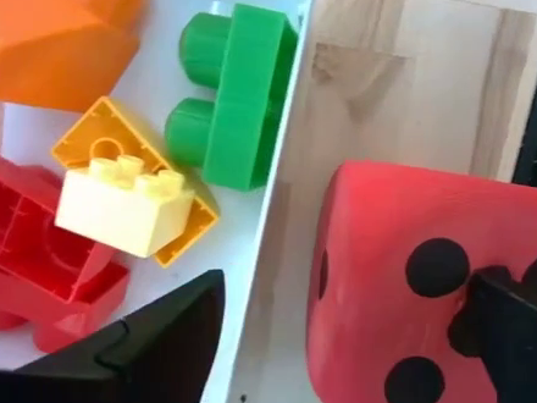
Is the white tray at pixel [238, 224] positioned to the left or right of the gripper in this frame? Left
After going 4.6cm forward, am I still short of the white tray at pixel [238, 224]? Yes
